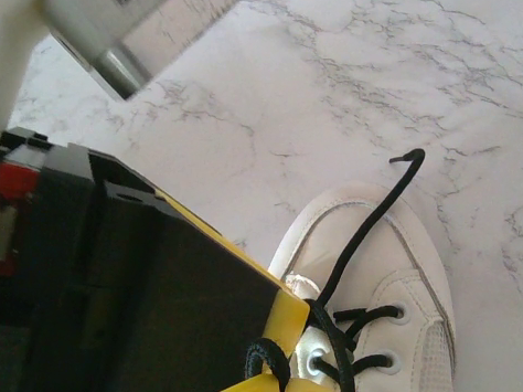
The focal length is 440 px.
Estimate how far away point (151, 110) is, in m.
0.365
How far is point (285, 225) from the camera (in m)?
0.260
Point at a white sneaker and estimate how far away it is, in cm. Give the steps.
Position in the image: (393, 290)
Edge pixels: (309, 326), (450, 299)
Size in the image = sqrt((450 - 309)**2 + (326 - 299)**2) = 144 px
True size ~ 5.3 cm
Depth = focal length * true size / size in the image = 440 * 5.3 / 144 = 16.2 cm
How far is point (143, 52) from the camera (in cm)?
8.7
